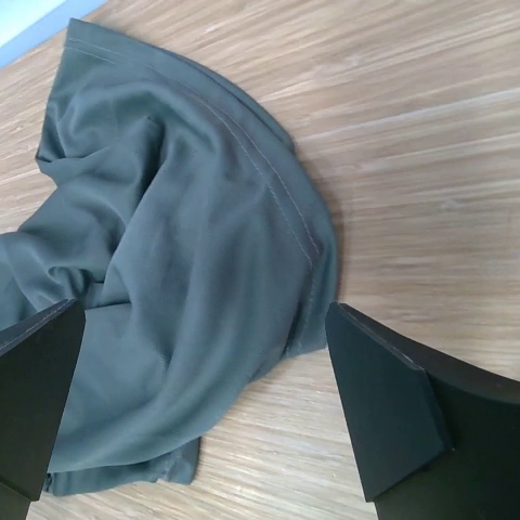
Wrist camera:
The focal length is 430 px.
> How much further along its pointing direction must the tool tip go to reach the level of the grey cloth near (182, 224)?
a: 15.0 centimeters b: 8.1 centimeters c: 28.1 centimeters
b
> Is the grey cloth near (182, 224) on the gripper's right or left side?
a: left b: right
a
